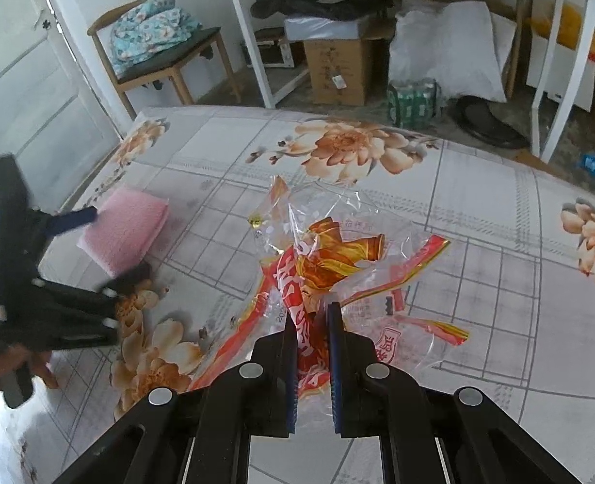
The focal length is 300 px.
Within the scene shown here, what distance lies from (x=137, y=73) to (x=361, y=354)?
123.8cm

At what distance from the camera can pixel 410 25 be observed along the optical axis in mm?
798

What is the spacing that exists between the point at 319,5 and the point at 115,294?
1.044m

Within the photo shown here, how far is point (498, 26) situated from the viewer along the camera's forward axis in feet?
2.443

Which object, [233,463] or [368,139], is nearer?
[233,463]

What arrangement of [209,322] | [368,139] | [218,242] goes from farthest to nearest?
[368,139], [218,242], [209,322]

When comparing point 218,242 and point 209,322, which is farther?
point 218,242

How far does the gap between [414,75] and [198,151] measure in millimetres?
994

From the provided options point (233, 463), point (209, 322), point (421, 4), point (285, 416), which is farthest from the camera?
point (421, 4)

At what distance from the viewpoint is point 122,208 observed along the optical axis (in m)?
0.272

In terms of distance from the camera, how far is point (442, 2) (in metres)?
0.810

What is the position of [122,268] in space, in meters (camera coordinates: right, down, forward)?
(-0.157, 0.024, 0.233)

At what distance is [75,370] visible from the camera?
21.0cm

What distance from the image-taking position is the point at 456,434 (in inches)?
2.19

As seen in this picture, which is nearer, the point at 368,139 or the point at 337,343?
the point at 337,343

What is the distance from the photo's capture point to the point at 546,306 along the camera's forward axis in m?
0.152

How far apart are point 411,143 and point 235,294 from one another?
0.684ft

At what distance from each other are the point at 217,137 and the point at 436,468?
0.359 metres

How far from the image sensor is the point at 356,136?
0.916ft

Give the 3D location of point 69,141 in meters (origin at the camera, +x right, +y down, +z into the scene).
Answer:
(-1.198, -0.514, 1.149)

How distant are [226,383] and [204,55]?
1.393 metres

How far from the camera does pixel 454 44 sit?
0.843m

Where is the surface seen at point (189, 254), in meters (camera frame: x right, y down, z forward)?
(-0.092, 0.011, 0.243)
